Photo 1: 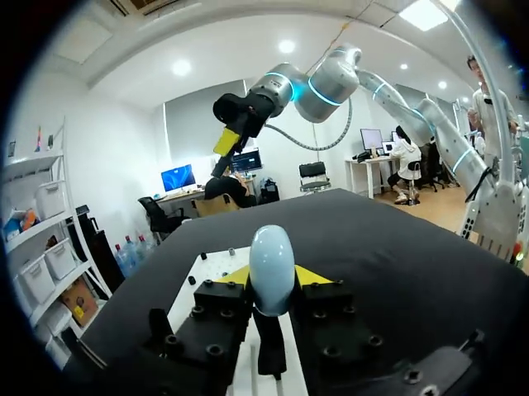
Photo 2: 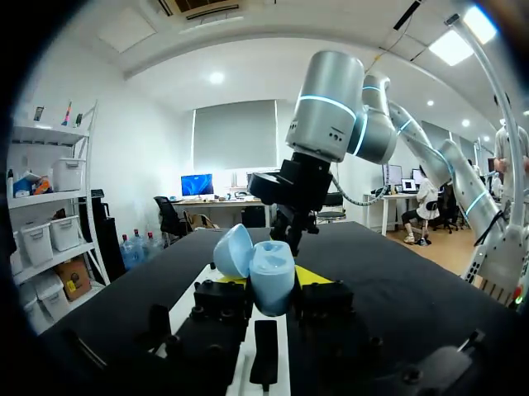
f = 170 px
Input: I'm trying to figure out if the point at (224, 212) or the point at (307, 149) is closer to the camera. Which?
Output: The point at (307, 149)
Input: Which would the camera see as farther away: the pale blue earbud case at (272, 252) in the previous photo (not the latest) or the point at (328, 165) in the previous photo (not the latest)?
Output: The point at (328, 165) in the previous photo (not the latest)
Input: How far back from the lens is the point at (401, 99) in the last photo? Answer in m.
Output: 1.926 m
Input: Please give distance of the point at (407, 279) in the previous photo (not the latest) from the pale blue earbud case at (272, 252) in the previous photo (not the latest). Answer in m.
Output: 0.202 m
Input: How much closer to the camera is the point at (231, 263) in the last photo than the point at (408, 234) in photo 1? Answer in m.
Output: 0.149 m
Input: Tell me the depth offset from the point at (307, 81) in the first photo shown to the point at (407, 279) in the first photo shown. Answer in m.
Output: -0.184 m
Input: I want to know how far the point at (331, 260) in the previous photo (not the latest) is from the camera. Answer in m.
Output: 0.255 m
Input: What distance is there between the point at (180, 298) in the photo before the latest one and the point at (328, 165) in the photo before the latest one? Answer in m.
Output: 2.809 m
